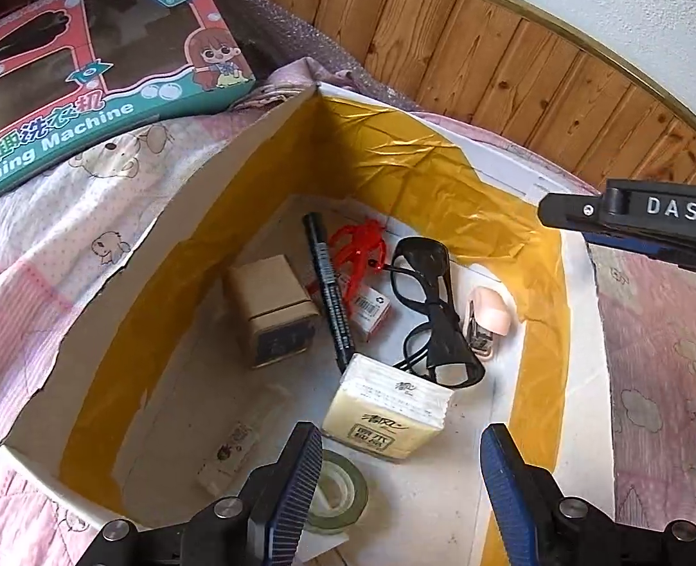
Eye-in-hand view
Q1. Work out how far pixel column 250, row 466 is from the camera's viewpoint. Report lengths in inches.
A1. I'd say 8.2 in.

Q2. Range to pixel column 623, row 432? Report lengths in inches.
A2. About 10.9 in from the camera.

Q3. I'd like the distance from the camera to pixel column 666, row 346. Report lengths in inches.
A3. That's 14.5 in.

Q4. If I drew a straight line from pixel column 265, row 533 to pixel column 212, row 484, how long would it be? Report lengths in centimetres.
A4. My estimate is 15.6 cm.

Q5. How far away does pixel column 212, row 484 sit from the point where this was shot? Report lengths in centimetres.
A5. Looks like 19.4 cm.

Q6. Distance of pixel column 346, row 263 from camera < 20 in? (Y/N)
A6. Y

